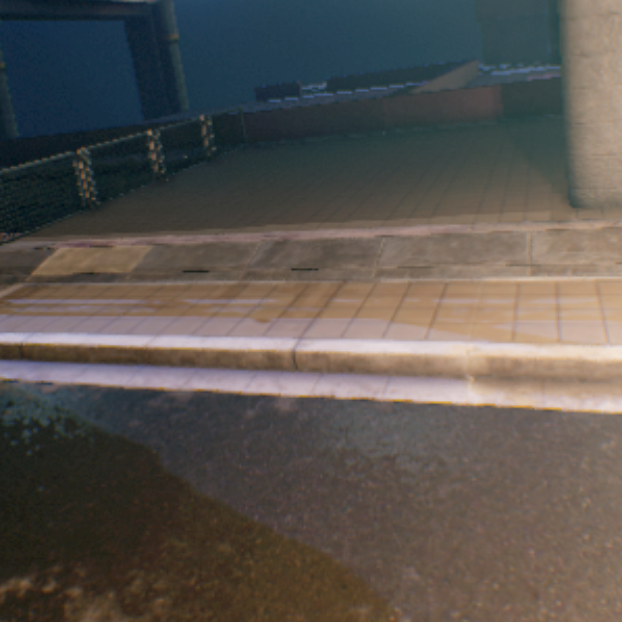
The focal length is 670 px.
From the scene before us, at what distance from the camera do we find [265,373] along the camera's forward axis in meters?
5.92

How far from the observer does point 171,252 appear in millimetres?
8689

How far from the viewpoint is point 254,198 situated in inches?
447

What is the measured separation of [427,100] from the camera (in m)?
16.9

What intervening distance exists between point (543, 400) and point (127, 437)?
10.2 feet

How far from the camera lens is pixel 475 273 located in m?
6.94

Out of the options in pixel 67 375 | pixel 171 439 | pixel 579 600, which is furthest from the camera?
pixel 67 375

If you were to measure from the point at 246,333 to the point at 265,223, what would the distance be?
11.7 feet

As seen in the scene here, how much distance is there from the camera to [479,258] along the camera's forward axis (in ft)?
23.3

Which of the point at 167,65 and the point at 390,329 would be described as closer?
the point at 390,329

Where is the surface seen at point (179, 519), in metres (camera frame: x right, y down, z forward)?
(-0.81, 1.22, 4.29)

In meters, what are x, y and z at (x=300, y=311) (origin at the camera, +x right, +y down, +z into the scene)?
(-0.11, -0.05, 6.65)

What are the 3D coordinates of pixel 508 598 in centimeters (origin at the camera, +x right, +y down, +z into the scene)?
(93, 132, 344)

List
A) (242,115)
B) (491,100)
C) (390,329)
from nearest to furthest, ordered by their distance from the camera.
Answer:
(390,329), (491,100), (242,115)

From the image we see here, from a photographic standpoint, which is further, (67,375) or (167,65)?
(167,65)

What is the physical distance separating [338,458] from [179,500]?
1.06 metres

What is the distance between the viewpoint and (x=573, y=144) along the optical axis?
785cm

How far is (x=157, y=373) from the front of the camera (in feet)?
20.4

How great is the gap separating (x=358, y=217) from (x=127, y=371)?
412cm

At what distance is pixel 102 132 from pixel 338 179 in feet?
37.5

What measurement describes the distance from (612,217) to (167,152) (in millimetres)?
14690

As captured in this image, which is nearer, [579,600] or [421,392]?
[579,600]

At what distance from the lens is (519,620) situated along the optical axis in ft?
10.9
